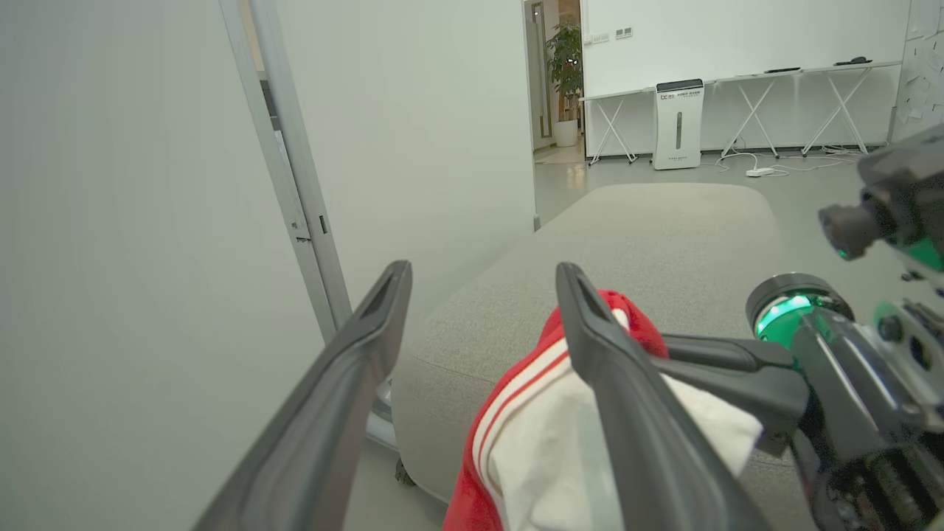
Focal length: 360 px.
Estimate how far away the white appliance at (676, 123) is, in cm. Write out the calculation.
Physical size: about 34.2 cm
Endpoints: (656, 123), (700, 125)
Size in the image = sqrt((700 - 656)^2 + (125 - 123)^2) = 44 px
Depth = focal length * physical size / size in the image = 360 * 34.2 / 44 = 279.8 cm
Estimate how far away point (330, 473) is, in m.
0.057
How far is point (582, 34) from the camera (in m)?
3.355
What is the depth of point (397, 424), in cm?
53.9
